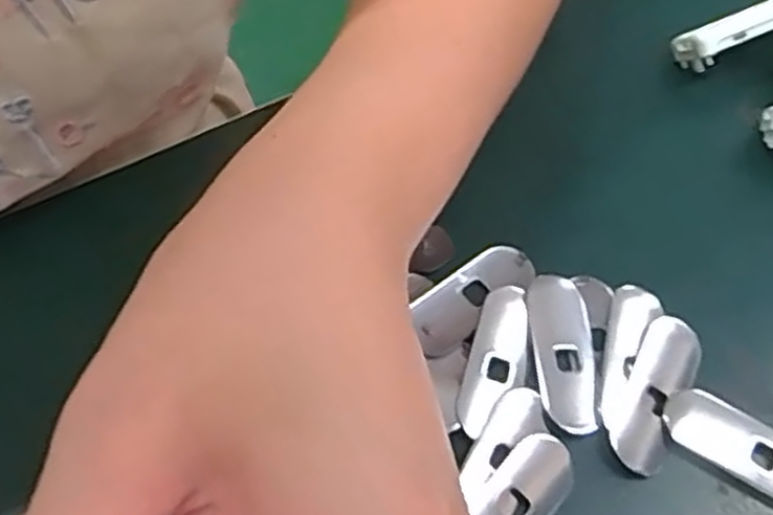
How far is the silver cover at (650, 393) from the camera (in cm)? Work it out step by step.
Endpoints: (683, 321), (625, 467)
Actual size ≈ 4.7 cm
Size in pixels = √((683 - 625)² + (467 - 321)²) = 157 px
Focal length ≈ 820 px
Distance from the camera = focal length · actual size / size in pixels = 820 · 4.7 / 157 = 24.5 cm
